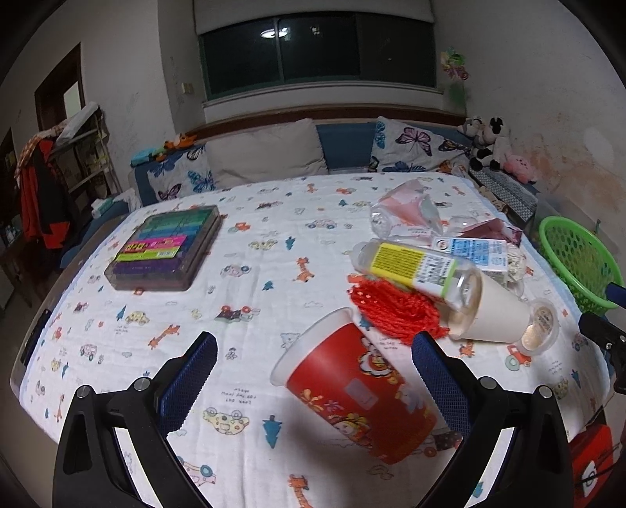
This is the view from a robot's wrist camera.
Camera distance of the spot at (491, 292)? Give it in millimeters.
The camera is 184mm from the spot at (491, 292).

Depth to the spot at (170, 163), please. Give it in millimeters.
About 1123mm from the camera.

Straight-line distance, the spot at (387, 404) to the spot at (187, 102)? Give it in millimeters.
I'd say 1998mm.

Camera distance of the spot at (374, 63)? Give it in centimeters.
About 144.8cm from the camera.

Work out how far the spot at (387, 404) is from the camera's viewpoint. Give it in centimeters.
13.4cm from the camera.

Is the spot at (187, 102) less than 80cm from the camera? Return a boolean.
false

